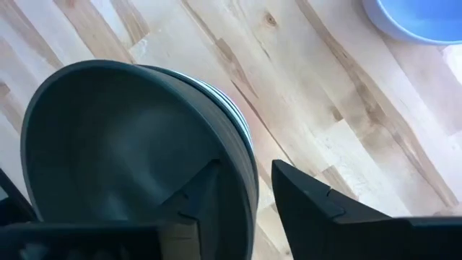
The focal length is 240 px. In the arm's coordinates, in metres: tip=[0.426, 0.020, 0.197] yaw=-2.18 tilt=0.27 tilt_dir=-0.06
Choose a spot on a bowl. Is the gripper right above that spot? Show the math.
Bowl: at (417, 21)
Spot straight below the gripper: (261, 124)
Error right in the picture: about 0.176 m
Error up in the picture: about 0.122 m
Picture right, in the arm's axes = (cos(yaw), sin(yaw)) = (cos(-2.18), sin(-2.18)) = (-0.572, -0.820)
Picture up, in the arm's axes = (-sin(yaw), cos(yaw)) = (0.820, -0.572)
Move = error right * picture right + error up * picture up = 0.176 * (-0.572, -0.820) + 0.122 * (0.820, -0.572) = (-0.001, -0.214) m
New position = tip + move = (0.426, 0.020) + (-0.001, -0.214) = (0.425, -0.194) m
Length of the move = sqrt((-0.001)^2 + (-0.214)^2) = 0.214 m
Lined up (within 0.02 m)? 0.214 >= 0.02, so no
